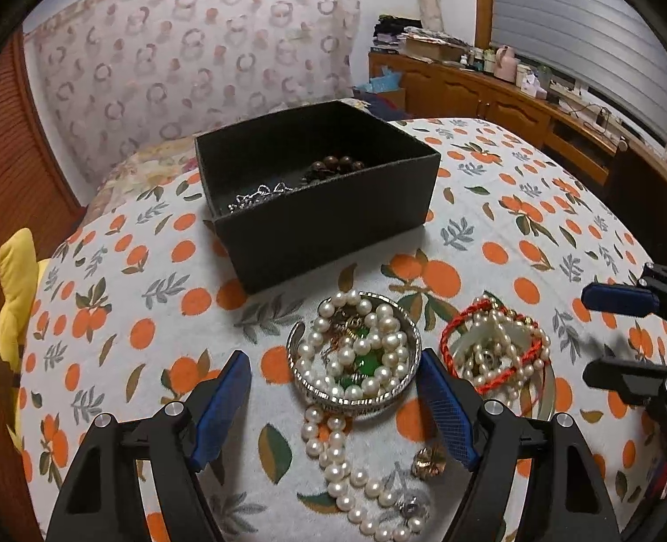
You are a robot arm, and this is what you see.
Measured from the camera, the farther of the black open box @ (316,195) and the wooden sideboard @ (488,93) is the wooden sideboard.
From the lens, the point at (325,79) is about 67 in away.
From the lens, the small gold ornament @ (429,460) is about 3 in away.
